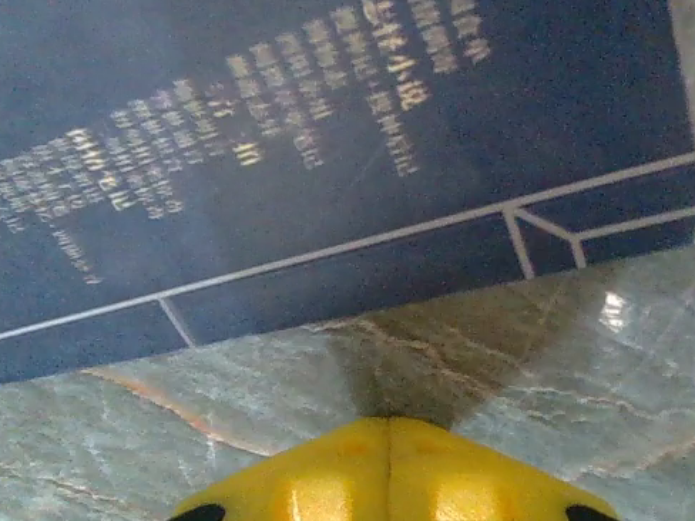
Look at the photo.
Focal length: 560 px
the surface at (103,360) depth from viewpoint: 3.6 in
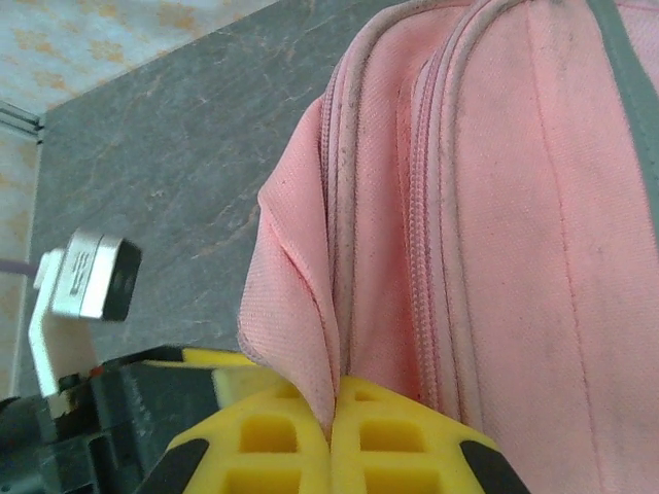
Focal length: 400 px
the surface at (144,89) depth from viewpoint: 23.5 in
